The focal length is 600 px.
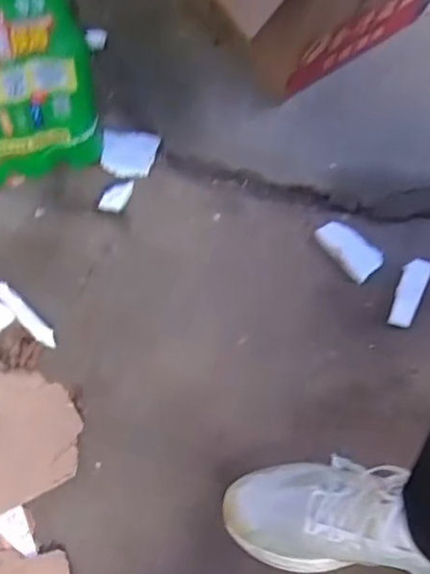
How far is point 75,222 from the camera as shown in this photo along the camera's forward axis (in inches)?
32.75

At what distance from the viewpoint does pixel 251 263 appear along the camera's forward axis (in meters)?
0.822

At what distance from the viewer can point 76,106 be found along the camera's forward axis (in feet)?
2.683

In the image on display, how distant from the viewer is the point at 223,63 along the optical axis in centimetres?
97.8

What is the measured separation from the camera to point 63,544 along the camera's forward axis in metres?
0.575

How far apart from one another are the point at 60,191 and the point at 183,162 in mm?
183

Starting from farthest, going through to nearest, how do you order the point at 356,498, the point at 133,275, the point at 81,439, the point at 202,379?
the point at 133,275, the point at 202,379, the point at 81,439, the point at 356,498

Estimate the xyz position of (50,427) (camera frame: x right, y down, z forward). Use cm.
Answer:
(-18.2, 15.5, 63.0)

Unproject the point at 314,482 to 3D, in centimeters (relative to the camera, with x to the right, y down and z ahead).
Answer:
(9.8, 19.3, 57.5)

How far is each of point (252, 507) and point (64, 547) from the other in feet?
0.665

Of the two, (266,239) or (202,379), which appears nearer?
(202,379)

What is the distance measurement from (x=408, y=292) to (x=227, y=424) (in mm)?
279

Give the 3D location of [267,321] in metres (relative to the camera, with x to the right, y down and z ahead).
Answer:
(0.064, 0.048, 0.771)

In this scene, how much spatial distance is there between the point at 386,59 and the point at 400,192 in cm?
24.2

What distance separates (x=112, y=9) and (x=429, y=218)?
1.859 feet

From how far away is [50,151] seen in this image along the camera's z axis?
0.843m

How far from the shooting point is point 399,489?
53.0 cm

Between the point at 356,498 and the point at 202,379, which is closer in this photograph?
the point at 356,498

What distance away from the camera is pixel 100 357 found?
0.706m

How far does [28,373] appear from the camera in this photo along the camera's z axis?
0.682 metres

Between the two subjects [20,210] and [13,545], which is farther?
[20,210]

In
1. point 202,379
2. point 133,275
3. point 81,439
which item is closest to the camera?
point 81,439

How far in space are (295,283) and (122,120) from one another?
1.223ft
